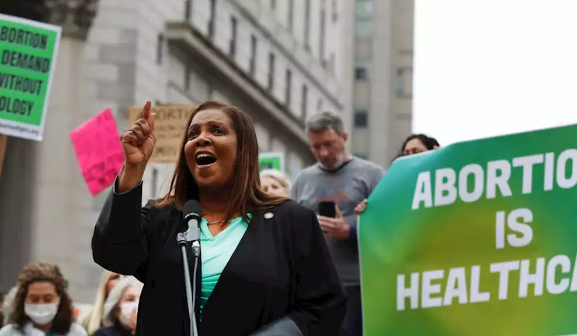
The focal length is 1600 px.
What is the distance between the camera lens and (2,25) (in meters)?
12.6

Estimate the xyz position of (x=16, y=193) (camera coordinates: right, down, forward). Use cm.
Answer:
(-586, 55, 3445)

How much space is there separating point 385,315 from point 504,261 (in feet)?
2.78

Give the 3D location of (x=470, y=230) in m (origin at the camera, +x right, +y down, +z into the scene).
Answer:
(1.16, 0.40, 10.19)

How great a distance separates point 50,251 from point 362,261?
23100mm

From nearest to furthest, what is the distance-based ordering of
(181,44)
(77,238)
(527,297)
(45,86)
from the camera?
(527,297)
(45,86)
(77,238)
(181,44)

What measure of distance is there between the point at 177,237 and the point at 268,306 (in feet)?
1.36

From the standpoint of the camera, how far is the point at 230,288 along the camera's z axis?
5601 millimetres

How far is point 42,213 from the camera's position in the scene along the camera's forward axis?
3330 cm

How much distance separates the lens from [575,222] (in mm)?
9929

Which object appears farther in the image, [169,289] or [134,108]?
[134,108]

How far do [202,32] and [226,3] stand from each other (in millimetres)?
4188

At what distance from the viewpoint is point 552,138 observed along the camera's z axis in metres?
10.1

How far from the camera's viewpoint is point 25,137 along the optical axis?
1254 cm

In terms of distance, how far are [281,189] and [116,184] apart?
19.0 feet

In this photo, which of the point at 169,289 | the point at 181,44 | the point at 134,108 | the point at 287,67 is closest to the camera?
the point at 169,289

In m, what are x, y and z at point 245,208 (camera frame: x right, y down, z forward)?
(-0.16, 0.15, 5.86)

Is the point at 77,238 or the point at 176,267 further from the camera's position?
the point at 77,238

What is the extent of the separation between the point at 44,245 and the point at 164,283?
1091 inches

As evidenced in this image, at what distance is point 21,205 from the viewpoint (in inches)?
1349

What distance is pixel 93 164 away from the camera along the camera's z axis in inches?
567

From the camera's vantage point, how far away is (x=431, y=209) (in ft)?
33.8
